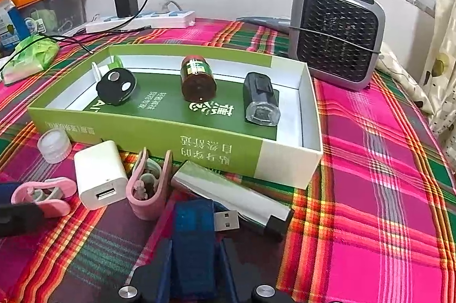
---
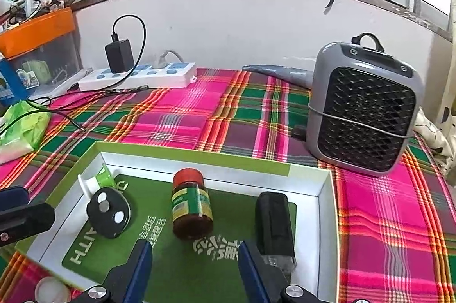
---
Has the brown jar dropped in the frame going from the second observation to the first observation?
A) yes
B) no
B
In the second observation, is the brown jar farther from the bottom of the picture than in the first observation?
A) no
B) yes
A
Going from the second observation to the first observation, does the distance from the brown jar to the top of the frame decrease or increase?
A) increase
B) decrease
B
